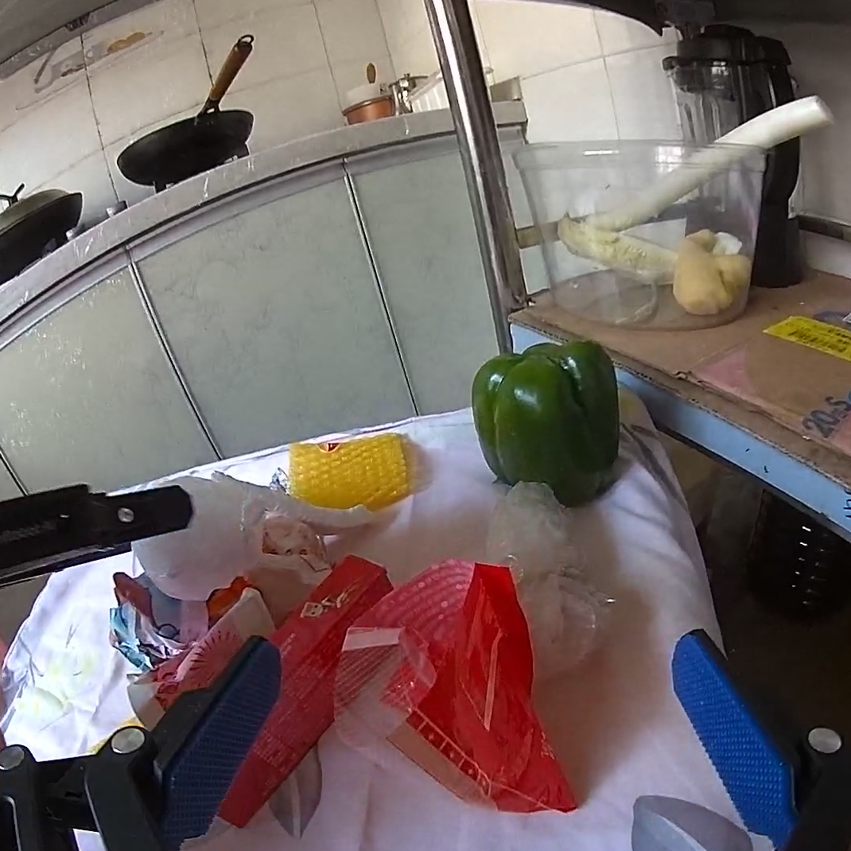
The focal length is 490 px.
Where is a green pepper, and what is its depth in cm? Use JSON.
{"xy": [547, 409], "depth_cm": 23.8}
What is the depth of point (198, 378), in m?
0.74
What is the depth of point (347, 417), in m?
0.92
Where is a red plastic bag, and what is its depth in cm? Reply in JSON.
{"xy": [437, 663], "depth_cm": 14.1}
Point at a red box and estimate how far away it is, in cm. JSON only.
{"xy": [308, 639], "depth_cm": 19.2}
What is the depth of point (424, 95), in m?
0.74
